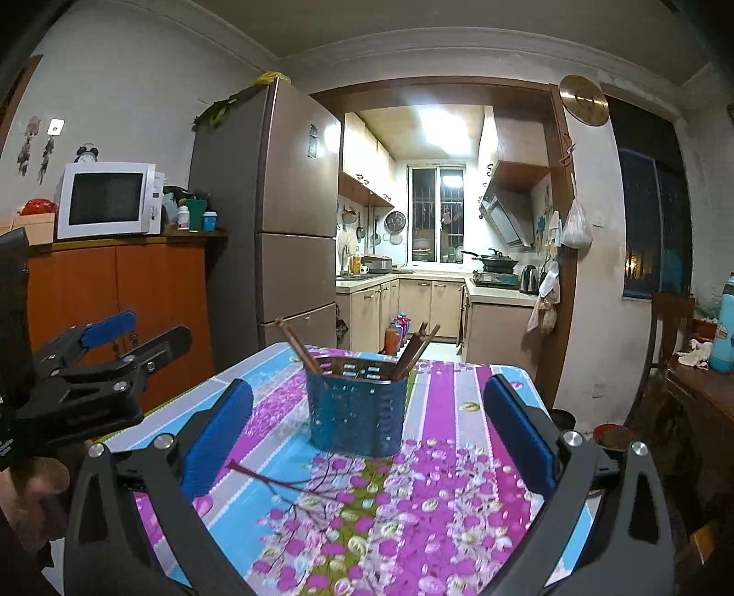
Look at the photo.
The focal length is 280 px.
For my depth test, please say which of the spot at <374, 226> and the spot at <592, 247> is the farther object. the spot at <374, 226>
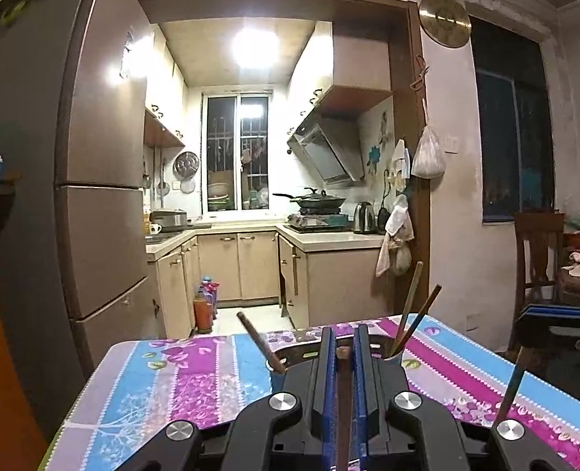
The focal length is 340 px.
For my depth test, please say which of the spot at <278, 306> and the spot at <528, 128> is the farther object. the spot at <278, 306>
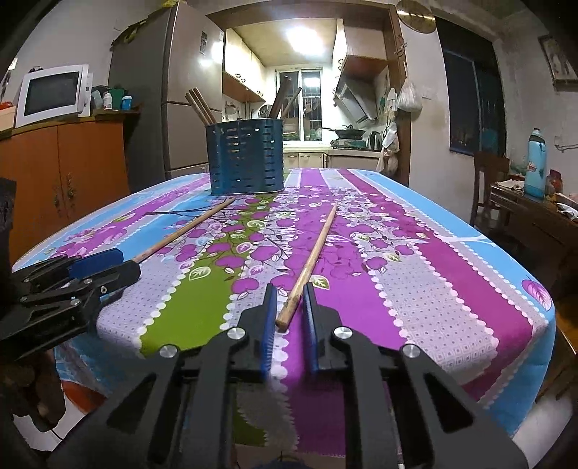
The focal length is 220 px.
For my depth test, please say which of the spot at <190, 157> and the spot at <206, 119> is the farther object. the spot at <190, 157>
